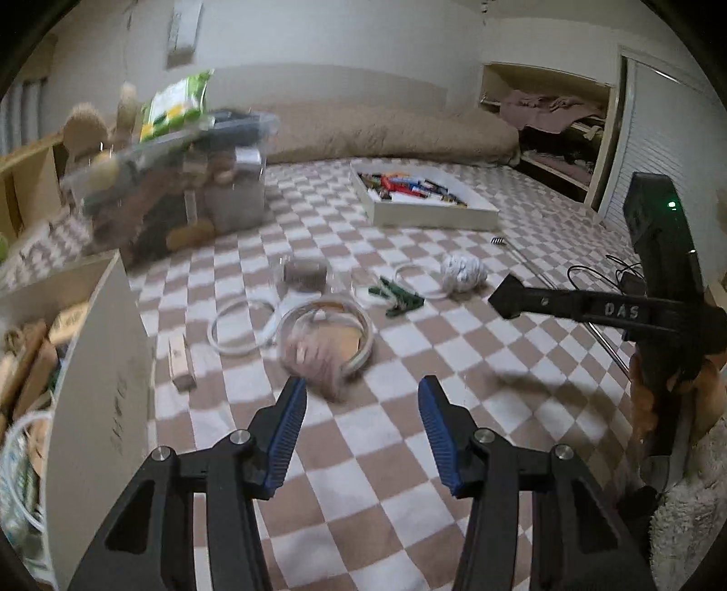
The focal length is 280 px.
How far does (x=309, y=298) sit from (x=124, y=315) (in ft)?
0.640

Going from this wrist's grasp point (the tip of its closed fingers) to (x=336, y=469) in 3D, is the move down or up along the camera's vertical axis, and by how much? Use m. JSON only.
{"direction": "down", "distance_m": 0.075}

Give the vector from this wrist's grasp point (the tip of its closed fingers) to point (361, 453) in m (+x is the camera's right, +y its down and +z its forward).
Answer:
(0.000, 0.067, 0.053)

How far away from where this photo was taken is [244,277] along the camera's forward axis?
0.334m

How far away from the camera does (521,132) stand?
1018 mm

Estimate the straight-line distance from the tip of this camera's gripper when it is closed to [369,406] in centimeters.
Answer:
9.5

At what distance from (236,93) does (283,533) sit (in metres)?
1.295

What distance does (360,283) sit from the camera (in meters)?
0.341

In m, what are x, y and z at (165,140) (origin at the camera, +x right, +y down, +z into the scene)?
(-0.269, -0.236, 0.259)

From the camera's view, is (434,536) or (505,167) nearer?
(434,536)

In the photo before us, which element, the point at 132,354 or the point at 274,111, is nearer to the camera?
the point at 132,354

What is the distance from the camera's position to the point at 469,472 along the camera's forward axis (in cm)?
6.3

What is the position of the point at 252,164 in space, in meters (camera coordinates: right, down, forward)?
(-0.177, -0.242, 0.388)

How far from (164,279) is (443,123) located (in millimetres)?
1097

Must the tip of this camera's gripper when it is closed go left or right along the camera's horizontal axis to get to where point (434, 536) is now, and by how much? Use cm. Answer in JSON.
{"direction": "right", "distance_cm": 4.8}

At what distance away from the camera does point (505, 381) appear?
23.8 cm

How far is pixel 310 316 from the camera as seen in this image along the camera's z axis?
0.901 ft

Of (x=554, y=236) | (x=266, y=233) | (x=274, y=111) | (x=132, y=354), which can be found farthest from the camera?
(x=274, y=111)

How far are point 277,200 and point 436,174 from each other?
1.508 ft

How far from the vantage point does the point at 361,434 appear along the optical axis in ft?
0.643

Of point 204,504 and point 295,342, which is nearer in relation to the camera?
point 204,504

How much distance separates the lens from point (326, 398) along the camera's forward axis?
219mm

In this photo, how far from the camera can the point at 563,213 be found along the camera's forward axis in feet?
2.369

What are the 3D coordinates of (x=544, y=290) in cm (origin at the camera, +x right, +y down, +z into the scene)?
(12.3, -1.4, 15.8)

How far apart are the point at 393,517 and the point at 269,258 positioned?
34.2 centimetres

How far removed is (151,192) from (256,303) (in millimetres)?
261

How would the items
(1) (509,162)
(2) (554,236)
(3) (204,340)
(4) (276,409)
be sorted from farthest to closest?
(1) (509,162), (2) (554,236), (3) (204,340), (4) (276,409)
